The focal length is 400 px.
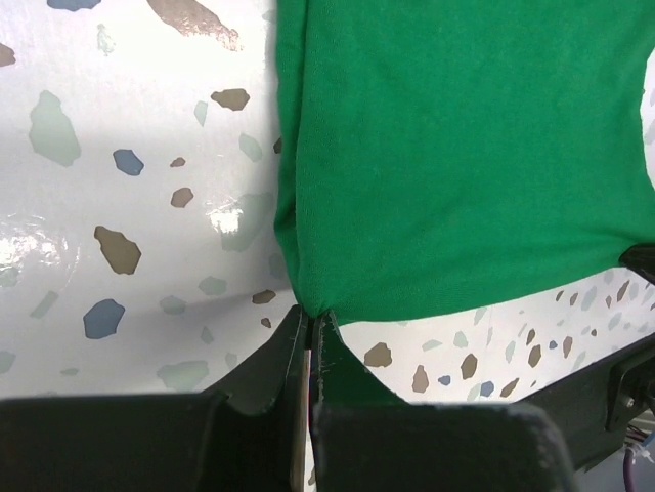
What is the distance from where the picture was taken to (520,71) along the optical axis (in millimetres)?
195

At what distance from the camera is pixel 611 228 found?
9.38 inches

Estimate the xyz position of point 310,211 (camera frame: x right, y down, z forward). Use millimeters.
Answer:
(-9, -14, 153)

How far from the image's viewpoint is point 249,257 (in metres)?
0.16

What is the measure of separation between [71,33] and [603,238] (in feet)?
0.91

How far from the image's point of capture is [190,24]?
5.12 inches

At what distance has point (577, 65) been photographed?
215mm

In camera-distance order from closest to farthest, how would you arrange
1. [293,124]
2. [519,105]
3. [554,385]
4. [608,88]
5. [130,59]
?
[130,59], [293,124], [519,105], [608,88], [554,385]

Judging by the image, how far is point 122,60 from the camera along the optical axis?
124 mm

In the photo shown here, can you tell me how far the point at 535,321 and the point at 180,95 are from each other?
0.864 feet

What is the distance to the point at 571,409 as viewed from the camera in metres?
0.34

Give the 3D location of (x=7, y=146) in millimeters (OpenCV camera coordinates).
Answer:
(-96, -30, 116)

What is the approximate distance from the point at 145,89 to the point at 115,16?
0.02m

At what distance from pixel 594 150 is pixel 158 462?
273mm

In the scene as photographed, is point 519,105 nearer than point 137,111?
No

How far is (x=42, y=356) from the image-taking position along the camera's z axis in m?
0.14

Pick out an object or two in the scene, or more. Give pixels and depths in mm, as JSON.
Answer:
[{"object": "green t-shirt", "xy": [450, 154], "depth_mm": 185}]

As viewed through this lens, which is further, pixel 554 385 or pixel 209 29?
pixel 554 385
